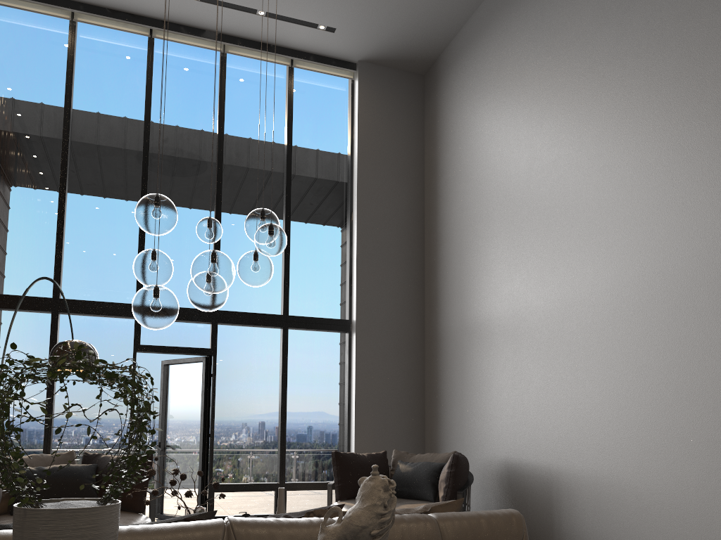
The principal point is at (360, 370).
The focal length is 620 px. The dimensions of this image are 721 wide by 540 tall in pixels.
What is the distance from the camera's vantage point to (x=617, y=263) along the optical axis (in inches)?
189

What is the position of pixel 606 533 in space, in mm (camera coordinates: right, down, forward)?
(1913, 1270, 4790)

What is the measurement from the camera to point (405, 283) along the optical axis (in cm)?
803

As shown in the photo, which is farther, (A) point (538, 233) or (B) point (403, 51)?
(B) point (403, 51)

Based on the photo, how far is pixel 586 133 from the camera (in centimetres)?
521

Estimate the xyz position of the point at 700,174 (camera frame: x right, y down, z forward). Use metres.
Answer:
(2.27, -1.31, 4.11)

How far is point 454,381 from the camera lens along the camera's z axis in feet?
23.7

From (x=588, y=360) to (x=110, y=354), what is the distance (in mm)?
5090

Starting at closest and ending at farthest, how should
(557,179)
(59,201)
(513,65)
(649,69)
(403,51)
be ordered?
1. (649,69)
2. (557,179)
3. (513,65)
4. (59,201)
5. (403,51)

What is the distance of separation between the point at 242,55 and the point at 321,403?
447 centimetres

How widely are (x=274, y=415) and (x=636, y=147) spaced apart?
4821mm

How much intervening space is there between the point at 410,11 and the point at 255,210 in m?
4.84

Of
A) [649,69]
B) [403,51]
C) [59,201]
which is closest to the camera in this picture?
[649,69]

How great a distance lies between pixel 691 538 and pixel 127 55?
771 centimetres

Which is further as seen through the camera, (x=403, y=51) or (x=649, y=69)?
(x=403, y=51)

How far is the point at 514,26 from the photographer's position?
6344mm

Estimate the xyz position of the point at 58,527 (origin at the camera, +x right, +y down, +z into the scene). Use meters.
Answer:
(-0.62, 0.32, 1.26)

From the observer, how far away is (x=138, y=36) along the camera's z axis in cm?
743

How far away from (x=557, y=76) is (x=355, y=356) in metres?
3.75

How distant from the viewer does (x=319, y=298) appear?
311 inches

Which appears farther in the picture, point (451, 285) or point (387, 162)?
point (387, 162)

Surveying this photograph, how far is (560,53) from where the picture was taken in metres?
5.59

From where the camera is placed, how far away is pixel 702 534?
3982 mm
